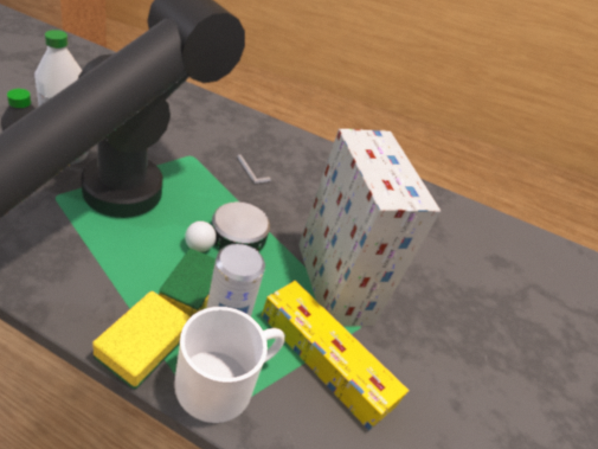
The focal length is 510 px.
Q: Tell me the distance from the viewpoint to the sponge near (141,339).
A. 887 millimeters
B. 547 millimeters
A: B.
Q: Tell me the distance from the viewpoint to the can near (240,225).
A. 1256 millimeters
B. 717 millimeters
A: B.
Q: Tell me the distance from the viewpoint to the point at (174,98).
A. 630 millimeters
B. 993 millimeters
C. 1565 millimeters
A: B.
Q: Tell me the distance from the viewpoint to the ball near (200,236).
A. 679 millimeters
B. 336 millimeters
A: A.
Q: Tell me the distance from the viewpoint to the point at (255,354).
A. 55 millimeters
B. 550 millimeters
C. 118 millimeters
D. 255 millimeters
A: B.
Q: Tell me the distance from the viewpoint to the box near (364,225).
A. 379 millimeters
B. 844 millimeters
C. 566 millimeters
A: C.
